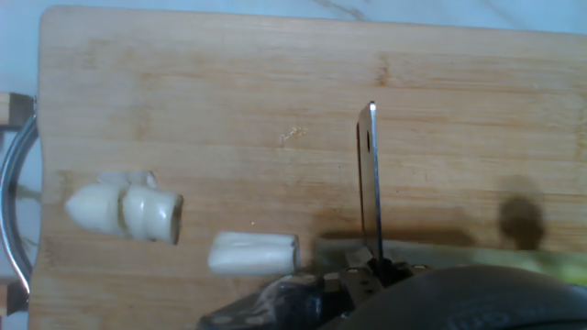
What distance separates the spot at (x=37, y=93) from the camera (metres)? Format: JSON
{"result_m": 0.246}
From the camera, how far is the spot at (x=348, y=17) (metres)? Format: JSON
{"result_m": 0.267}
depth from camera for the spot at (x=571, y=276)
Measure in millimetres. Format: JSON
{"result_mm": 254}
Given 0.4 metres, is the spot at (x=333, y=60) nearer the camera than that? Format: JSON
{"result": true}
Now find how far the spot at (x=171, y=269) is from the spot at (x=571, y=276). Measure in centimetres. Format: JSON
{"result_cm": 24.3}
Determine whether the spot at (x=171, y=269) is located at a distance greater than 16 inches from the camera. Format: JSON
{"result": false}
